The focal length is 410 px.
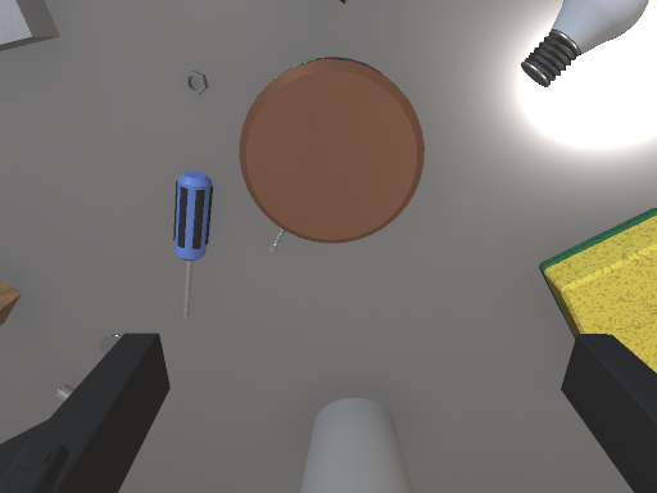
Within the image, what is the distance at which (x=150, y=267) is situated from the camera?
0.829 ft

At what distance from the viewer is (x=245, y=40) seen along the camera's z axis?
19.4cm

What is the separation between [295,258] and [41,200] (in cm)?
14.9

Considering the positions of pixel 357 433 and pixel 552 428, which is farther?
pixel 552 428

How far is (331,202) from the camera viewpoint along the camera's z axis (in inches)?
7.60

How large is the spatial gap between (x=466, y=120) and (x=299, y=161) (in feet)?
0.297

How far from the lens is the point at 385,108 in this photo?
0.173m

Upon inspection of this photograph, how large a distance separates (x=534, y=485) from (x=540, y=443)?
0.172 feet

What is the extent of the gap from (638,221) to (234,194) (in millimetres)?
224

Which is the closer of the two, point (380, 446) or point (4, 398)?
point (380, 446)

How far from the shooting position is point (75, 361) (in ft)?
0.949

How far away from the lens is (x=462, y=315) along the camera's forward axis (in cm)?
26.3

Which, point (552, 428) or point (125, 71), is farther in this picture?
point (552, 428)

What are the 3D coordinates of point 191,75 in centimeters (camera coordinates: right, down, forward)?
(-6.6, -8.3, 19.7)

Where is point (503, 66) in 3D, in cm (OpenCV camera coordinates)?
(8.4, -8.7, 19.7)

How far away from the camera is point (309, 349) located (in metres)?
0.279

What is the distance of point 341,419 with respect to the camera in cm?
28.1
